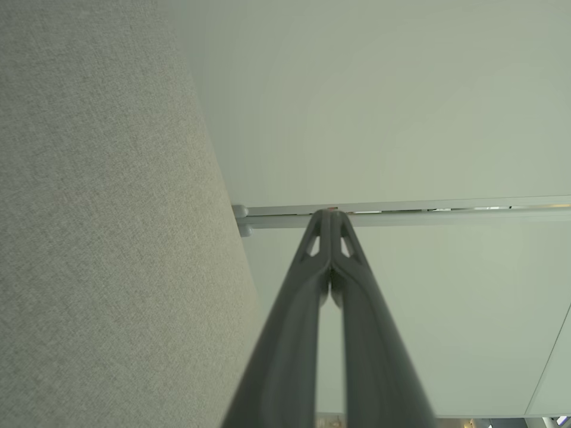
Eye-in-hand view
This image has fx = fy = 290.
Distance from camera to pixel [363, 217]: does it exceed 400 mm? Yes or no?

yes

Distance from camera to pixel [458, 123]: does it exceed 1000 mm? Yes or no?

no

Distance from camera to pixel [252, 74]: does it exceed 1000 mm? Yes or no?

no

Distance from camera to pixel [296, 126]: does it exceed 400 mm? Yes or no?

yes

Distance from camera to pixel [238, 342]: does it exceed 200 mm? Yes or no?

yes

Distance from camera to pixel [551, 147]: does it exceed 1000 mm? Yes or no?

no

